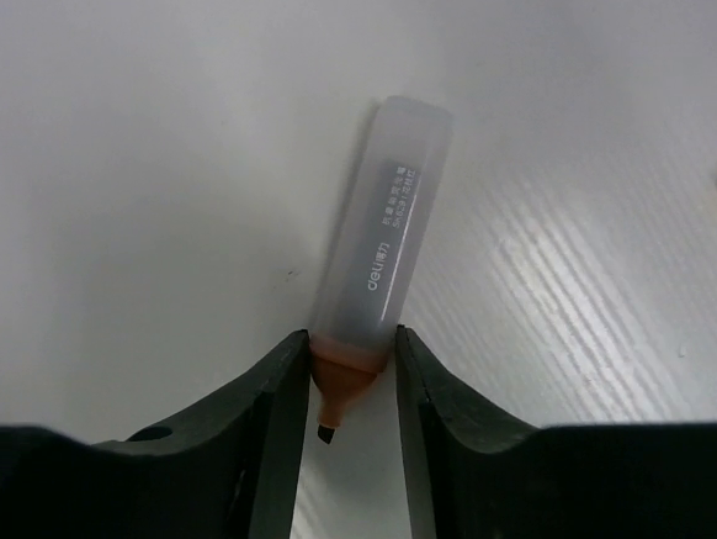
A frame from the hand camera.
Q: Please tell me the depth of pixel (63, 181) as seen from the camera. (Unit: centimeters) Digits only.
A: 15.0
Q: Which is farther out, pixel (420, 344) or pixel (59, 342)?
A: pixel (59, 342)
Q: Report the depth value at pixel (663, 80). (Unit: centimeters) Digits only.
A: 14.5
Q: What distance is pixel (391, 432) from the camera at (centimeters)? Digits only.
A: 14.8
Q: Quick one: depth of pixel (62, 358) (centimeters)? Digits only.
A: 15.1
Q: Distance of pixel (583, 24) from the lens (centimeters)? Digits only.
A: 14.5
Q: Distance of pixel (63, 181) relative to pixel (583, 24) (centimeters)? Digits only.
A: 16.5
